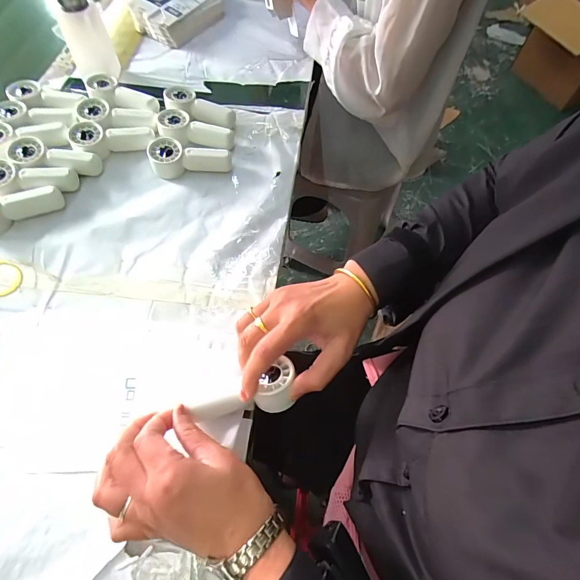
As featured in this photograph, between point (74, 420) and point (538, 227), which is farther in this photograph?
point (74, 420)

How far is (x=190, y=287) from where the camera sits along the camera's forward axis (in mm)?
426

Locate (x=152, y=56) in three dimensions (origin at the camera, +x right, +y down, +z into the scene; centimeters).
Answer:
(-25.1, -42.6, 64.8)

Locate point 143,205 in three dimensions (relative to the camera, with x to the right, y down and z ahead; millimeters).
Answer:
(-197, -114, 478)

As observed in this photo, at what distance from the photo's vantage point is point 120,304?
0.411 meters

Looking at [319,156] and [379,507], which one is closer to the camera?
[379,507]

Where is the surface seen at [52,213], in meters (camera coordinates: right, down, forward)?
(-0.308, -0.099, 0.462)

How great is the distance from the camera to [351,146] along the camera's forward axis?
725mm

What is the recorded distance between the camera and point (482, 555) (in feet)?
0.481

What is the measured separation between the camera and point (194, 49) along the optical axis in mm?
654

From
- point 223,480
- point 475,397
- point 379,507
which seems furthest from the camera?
point 379,507

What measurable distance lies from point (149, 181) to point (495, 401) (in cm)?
49.6

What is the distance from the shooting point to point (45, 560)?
29.8cm

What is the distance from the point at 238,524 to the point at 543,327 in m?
0.228

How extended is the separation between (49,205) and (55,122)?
0.472ft

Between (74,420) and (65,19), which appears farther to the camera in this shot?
(65,19)

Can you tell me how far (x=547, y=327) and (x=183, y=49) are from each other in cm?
73.8

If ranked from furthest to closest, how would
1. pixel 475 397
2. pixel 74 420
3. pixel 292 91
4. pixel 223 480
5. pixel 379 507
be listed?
pixel 292 91
pixel 74 420
pixel 379 507
pixel 223 480
pixel 475 397

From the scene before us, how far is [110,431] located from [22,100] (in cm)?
50.6

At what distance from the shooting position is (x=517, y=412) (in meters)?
0.164

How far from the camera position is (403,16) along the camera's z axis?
19.24 inches

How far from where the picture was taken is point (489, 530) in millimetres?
148

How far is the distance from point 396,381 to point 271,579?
0.644 ft
